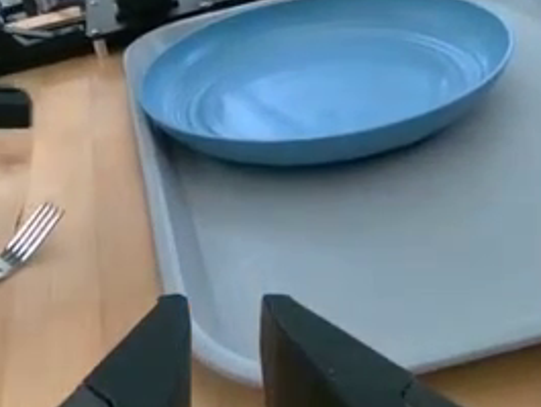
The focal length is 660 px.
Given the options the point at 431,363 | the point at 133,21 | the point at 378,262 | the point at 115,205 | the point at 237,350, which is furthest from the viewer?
the point at 133,21

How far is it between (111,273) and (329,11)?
319 millimetres

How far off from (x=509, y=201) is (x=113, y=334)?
0.700ft

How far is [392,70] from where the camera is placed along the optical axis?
50.1cm

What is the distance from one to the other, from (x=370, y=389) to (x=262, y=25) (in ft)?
1.703

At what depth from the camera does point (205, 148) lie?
40.6 cm

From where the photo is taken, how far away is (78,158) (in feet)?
1.539

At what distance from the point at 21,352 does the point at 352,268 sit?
0.167 metres

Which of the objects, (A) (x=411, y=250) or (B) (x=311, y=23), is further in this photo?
(B) (x=311, y=23)

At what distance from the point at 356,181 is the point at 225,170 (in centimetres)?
8.2

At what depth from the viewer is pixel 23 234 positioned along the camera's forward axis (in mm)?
391

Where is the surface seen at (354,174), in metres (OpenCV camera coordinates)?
(0.047, -0.017, 0.401)

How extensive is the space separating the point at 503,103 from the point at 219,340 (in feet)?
0.853

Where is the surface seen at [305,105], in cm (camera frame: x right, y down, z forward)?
(2.2, -6.8, 47.7)

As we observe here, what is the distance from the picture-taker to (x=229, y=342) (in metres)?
0.295

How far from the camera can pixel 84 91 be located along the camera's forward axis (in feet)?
1.878

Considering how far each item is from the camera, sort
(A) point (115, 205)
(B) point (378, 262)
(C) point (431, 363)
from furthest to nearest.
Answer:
(A) point (115, 205) > (B) point (378, 262) > (C) point (431, 363)

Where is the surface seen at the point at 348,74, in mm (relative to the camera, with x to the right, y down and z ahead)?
(55, -95, 509)

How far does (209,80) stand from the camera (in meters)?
0.518

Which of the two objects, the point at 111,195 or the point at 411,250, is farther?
the point at 111,195

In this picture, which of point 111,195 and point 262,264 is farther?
point 111,195

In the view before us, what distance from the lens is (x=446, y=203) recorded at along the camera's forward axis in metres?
0.368

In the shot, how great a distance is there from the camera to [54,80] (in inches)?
23.97
